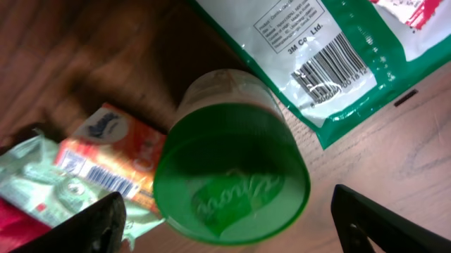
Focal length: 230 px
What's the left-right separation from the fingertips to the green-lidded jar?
Right: 0.4 centimeters

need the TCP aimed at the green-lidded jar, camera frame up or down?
Up

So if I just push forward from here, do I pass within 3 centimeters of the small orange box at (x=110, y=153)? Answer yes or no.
No

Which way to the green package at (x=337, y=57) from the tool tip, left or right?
Right

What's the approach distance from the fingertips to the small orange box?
3.7 centimeters

